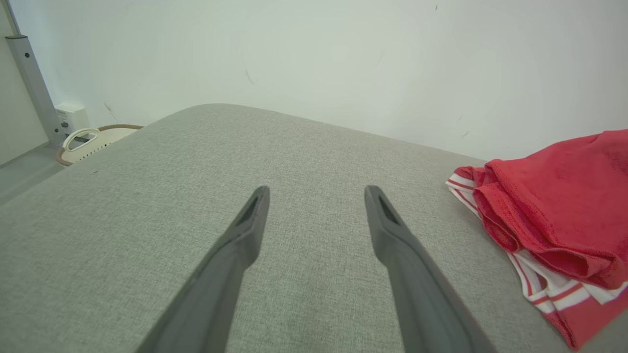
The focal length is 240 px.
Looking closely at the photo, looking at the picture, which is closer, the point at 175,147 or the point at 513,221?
the point at 513,221

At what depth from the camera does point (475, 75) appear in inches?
19.66

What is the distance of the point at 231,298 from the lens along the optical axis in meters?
0.070

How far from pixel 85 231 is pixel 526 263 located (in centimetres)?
37.8

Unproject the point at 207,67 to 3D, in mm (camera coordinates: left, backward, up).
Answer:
(260, -577, 298)

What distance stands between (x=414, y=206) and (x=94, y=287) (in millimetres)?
278

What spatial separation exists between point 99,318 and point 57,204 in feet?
0.436

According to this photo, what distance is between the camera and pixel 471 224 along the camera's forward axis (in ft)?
0.798

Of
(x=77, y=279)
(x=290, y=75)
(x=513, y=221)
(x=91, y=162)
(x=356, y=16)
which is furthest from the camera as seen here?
(x=290, y=75)

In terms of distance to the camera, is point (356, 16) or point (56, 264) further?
point (356, 16)

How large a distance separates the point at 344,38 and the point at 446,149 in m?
0.361

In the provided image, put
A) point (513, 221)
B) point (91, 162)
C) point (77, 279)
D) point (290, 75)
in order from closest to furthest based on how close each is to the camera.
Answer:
point (77, 279) < point (513, 221) < point (91, 162) < point (290, 75)

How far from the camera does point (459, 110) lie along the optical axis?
53.9 cm

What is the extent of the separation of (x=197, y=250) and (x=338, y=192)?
143 millimetres

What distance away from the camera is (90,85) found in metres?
0.649

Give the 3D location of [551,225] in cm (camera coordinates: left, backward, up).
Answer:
(-20.8, -19.6, -3.3)

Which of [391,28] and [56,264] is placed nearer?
[56,264]

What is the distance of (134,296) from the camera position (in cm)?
15.1

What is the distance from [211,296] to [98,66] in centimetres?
86.8

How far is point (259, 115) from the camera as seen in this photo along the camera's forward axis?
16.35 inches

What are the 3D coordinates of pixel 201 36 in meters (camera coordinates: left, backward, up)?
(0.259, -0.544, 0.357)

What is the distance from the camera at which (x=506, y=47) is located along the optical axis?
0.463m

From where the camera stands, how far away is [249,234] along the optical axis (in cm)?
8.1
